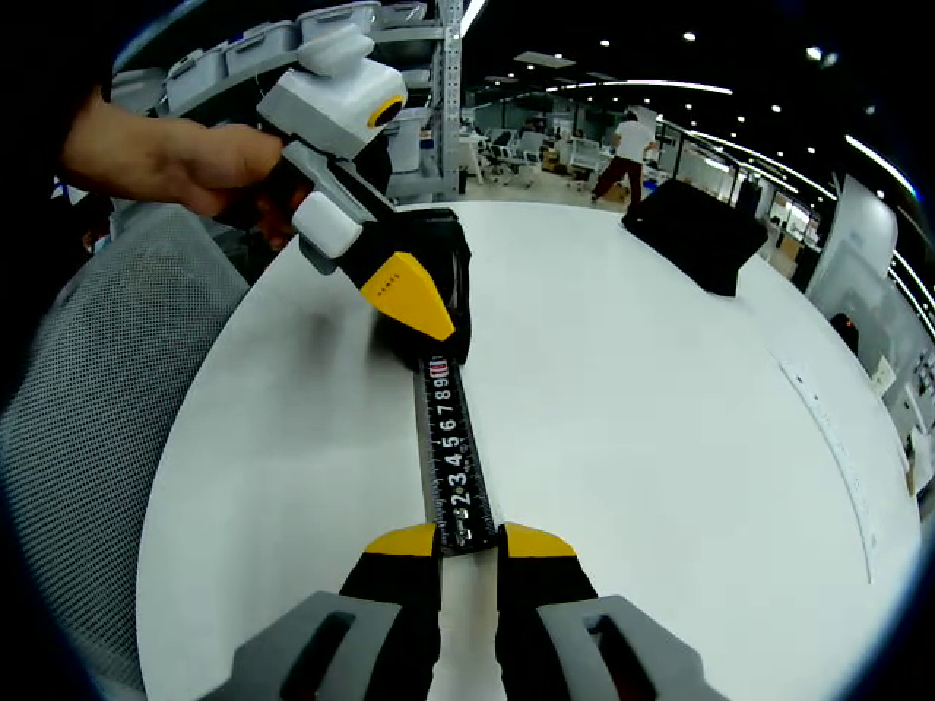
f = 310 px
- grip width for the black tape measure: 2.5 centimetres
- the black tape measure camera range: 12.8 centimetres
